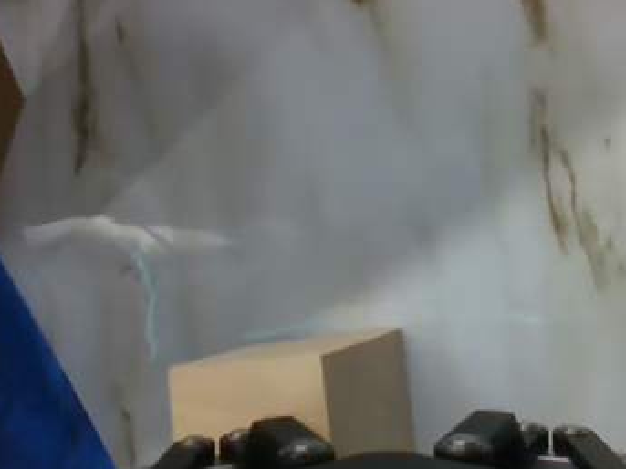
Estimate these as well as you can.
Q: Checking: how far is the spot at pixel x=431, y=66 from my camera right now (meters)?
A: 0.301 meters or so.
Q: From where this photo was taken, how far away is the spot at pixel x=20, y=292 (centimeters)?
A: Roughly 41.1 centimeters from the viewpoint.
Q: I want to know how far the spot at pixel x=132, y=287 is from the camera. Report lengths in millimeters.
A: Around 376 millimeters.
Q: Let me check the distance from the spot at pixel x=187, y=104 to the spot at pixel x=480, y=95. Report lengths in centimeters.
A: Looks like 13.4 centimeters.
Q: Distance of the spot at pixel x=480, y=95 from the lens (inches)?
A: 11.4 inches, roughly.
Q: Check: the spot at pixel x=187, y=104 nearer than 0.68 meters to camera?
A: yes
